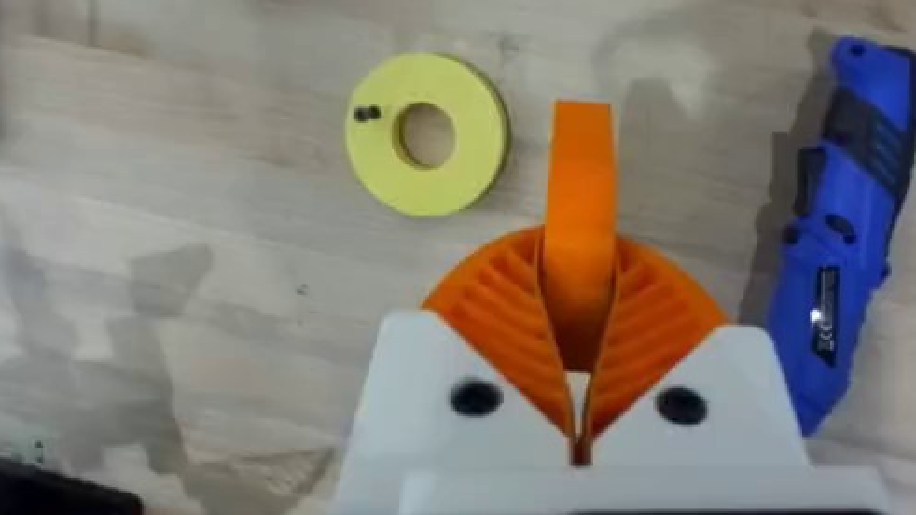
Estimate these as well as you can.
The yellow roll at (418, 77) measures 9.2 centimeters across.
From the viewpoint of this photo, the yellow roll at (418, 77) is 37.3 centimeters away.
